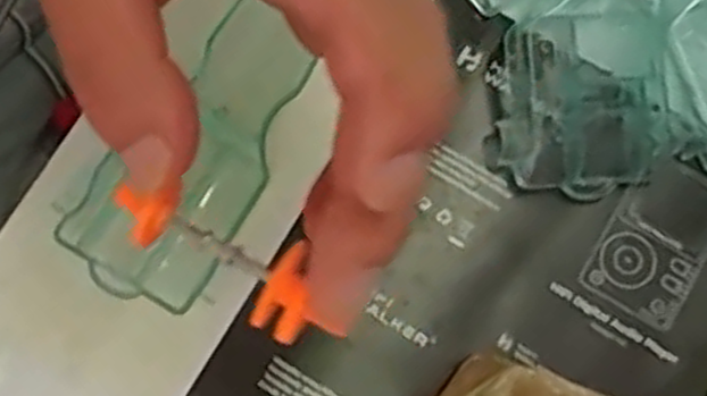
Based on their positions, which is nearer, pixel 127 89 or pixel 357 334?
pixel 127 89

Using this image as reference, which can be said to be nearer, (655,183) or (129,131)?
(129,131)

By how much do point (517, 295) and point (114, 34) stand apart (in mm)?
169

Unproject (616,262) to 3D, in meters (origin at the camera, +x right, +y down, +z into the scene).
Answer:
(0.089, 0.022, 0.310)

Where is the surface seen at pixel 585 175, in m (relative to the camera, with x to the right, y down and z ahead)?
(0.078, -0.008, 0.306)

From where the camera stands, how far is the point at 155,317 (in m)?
0.293

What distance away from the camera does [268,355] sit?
296 millimetres

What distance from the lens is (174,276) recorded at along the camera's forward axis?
29.2 cm

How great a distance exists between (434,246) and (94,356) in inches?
4.67

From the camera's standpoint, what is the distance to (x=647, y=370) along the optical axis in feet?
1.006

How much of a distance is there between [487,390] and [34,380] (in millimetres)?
149

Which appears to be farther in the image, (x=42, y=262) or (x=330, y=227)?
(x=42, y=262)

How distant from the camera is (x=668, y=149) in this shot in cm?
31.4

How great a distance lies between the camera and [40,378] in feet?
0.970

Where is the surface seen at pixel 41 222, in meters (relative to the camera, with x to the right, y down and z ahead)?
(-0.105, 0.008, 0.302)

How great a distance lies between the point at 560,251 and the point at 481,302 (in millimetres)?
32

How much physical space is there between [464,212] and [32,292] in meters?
0.148

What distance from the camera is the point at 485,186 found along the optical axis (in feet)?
1.019

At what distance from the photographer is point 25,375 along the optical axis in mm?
296

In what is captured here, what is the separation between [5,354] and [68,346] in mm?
22

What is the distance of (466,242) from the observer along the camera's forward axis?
307mm
